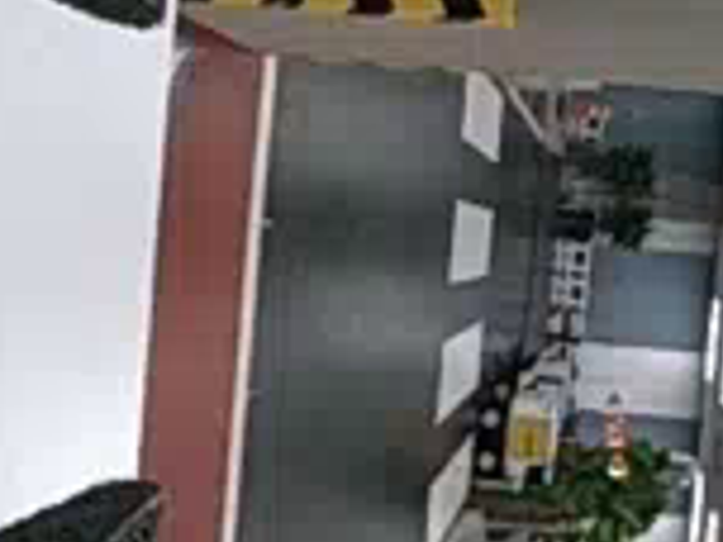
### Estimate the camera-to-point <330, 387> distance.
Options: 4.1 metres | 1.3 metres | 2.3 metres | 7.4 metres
4.1 metres

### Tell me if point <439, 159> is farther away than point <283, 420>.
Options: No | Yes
Yes

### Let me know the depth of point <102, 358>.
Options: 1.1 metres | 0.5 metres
0.5 metres

